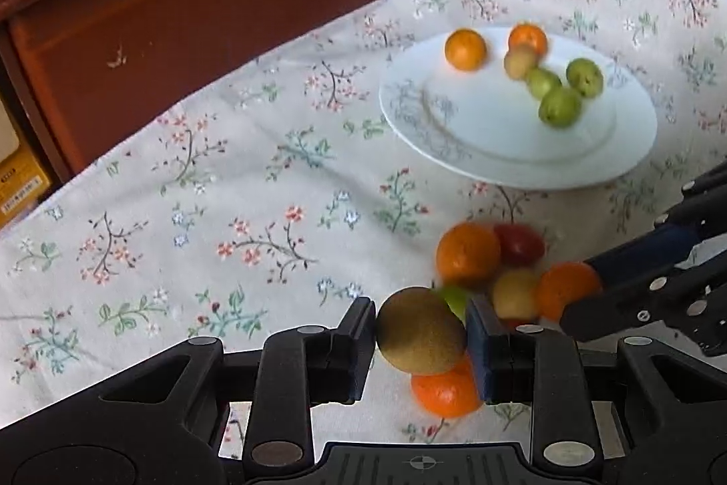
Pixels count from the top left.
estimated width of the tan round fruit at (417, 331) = 1 inch
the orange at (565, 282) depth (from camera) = 8 inches
